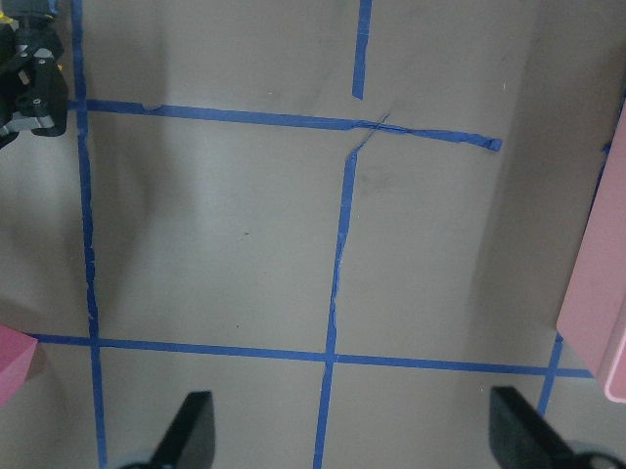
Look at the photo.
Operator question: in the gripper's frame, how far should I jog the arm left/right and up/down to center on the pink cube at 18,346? Left 304 millimetres and down 79 millimetres.
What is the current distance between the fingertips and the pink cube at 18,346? 415 millimetres.
